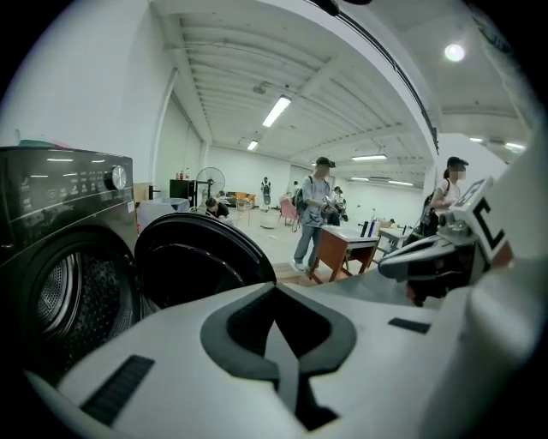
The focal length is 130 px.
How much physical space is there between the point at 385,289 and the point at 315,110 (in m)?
3.450

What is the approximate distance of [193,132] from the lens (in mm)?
3188

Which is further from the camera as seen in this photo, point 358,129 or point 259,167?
point 259,167

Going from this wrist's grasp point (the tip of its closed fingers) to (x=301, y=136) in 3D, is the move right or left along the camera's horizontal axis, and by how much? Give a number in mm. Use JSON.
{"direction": "right", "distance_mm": 916}

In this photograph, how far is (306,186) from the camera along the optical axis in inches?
64.02

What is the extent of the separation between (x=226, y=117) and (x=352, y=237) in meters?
4.295

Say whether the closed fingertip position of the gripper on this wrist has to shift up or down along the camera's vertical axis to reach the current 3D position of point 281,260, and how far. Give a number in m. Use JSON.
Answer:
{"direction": "down", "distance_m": 0.649}

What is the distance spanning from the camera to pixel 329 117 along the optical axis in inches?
95.89

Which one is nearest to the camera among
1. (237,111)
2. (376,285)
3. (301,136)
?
(376,285)

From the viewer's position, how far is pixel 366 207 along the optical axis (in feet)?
18.424

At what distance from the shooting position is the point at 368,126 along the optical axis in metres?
2.279

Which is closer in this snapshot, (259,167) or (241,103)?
(241,103)

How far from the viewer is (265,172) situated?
5687mm

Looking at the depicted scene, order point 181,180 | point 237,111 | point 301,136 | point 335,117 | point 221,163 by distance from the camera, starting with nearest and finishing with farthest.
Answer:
point 181,180 < point 335,117 < point 237,111 < point 301,136 < point 221,163

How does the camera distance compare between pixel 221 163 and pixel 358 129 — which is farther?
pixel 221 163

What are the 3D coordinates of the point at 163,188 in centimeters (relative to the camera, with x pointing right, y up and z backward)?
(-216.3, 60.1, -202.1)

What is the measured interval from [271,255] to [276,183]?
4338 millimetres

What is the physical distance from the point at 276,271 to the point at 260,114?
12.058 feet

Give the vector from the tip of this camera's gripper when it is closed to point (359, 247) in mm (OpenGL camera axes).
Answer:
(895, -249, -1121)

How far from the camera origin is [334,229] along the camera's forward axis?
1.408 meters

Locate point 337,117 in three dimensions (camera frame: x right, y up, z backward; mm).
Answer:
(1452, 2340, -2367)

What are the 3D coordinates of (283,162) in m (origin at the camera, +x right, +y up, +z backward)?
(0.423, 2.661, -5.780)

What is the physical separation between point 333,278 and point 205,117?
4898 millimetres

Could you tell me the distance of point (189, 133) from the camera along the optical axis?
291.3 cm

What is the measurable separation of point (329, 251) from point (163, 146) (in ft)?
10.257

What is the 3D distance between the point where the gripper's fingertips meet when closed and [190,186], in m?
2.798

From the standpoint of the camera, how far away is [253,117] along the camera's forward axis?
10.075ft
